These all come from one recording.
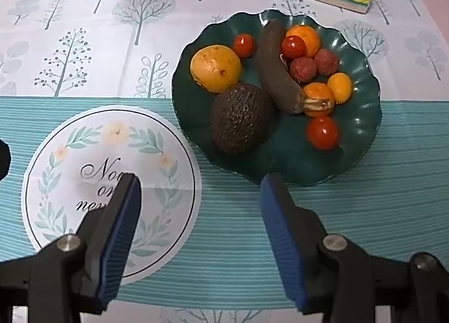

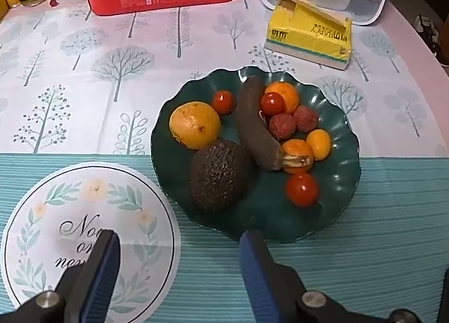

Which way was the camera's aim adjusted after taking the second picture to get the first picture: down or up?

down

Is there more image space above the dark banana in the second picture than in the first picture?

yes

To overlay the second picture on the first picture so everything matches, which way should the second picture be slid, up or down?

up

